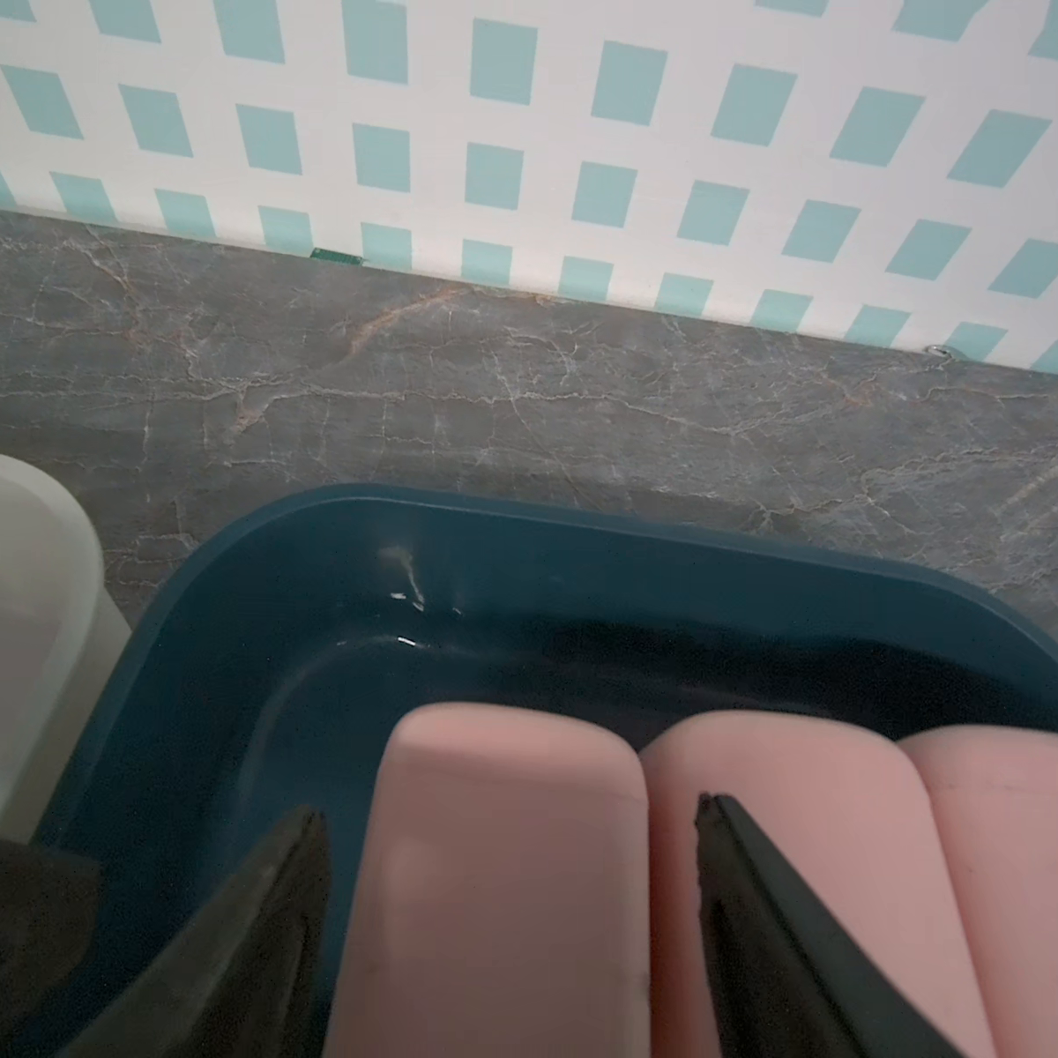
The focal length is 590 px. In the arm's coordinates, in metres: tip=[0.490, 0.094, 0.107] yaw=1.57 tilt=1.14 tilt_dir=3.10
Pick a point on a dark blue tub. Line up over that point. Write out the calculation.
Dark blue tub: pixel (370, 600)
Where the gripper would land: (502, 869)
Offset right in the picture ~ -0.041 m
Offset up in the picture ~ 0.081 m
Picture right, in the arm's axes = (cos(yaw), sin(yaw)) = (cos(1.57), sin(1.57)) = (0.001, 1.000)
Picture up, in the arm's axes = (-sin(yaw), cos(yaw)) = (-1.000, 0.001)
Move = offset right * picture right + offset up * picture up = -0.041 * (0.001, 1.000) + 0.081 * (-1.000, 0.001) = (-0.081, -0.041) m
Target = tip + move = (0.490, 0.094) + (-0.081, -0.041) = (0.409, 0.053) m
Length of the move = sqrt((-0.081)**2 + (-0.041)**2) = 0.091 m
Lined up already (within 0.02 m)? 0.091 >= 0.02, so no
